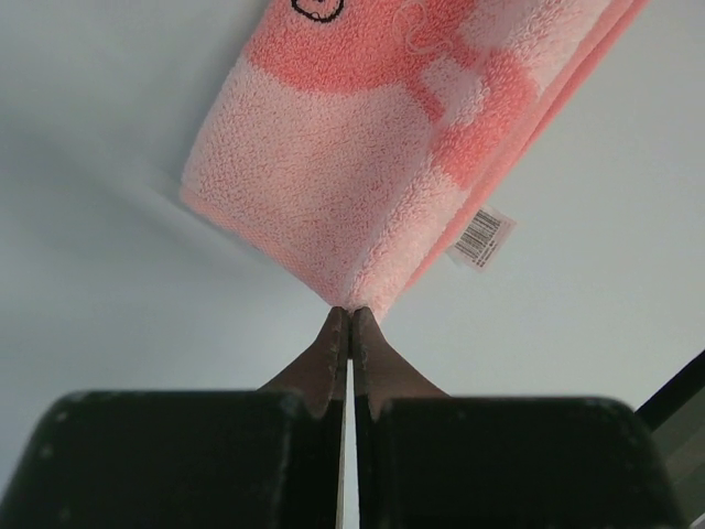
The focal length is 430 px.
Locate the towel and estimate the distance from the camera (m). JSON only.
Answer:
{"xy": [364, 143], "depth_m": 0.175}

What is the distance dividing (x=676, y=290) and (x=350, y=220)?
0.218 metres

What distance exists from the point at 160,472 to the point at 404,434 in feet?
0.061

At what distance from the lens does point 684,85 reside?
0.707 ft

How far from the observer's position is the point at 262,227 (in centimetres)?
18.1

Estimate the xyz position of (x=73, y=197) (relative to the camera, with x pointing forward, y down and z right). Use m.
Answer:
(0.175, -0.025, -0.114)

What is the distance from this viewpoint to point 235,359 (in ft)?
0.700

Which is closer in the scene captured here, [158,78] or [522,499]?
[522,499]

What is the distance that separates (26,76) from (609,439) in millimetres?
205

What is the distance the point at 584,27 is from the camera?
0.472 ft

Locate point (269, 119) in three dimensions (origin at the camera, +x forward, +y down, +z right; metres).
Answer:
(0.173, -0.056, -0.034)

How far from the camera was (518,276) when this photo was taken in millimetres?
231

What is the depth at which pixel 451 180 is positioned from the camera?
0.143 m

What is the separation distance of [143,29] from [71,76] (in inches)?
1.27

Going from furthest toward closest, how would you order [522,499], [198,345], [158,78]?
[198,345] > [158,78] > [522,499]

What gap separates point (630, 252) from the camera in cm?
24.3

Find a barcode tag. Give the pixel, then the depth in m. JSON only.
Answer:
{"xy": [483, 237], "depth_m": 0.218}

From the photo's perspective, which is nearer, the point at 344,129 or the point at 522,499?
the point at 522,499

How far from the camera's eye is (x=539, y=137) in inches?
7.93
